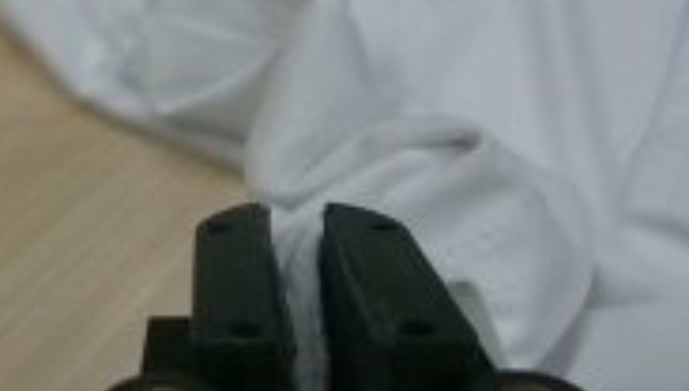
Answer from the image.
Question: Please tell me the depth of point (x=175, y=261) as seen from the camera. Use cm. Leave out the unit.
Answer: 15.6

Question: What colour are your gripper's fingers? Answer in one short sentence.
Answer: My gripper's fingers are black.

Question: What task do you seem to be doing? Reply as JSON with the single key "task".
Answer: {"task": "handling or folding fabric"}

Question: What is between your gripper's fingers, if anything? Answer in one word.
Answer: Cloth

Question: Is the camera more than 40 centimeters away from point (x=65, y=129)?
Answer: No.

